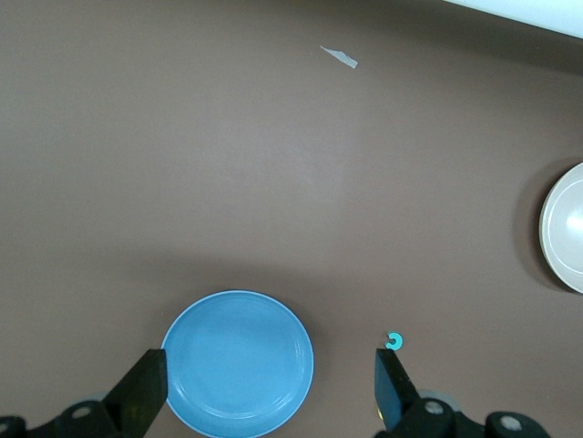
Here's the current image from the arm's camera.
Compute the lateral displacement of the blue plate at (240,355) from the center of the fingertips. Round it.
Left 0.06 metres
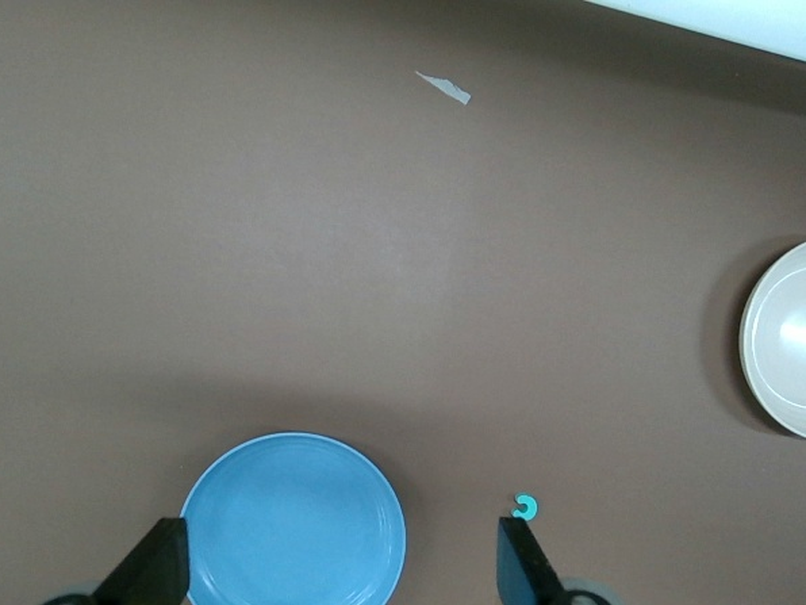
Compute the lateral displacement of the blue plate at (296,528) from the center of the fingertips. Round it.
Left 0.06 metres
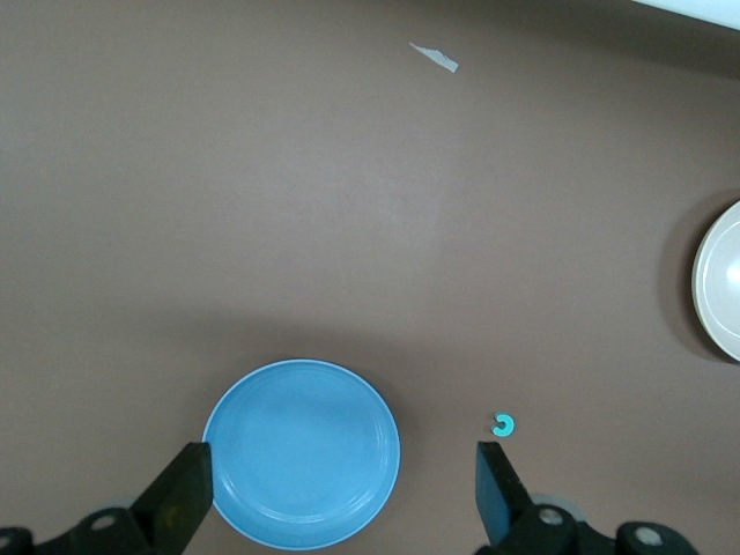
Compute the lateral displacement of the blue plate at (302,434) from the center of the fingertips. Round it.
Left 0.06 metres
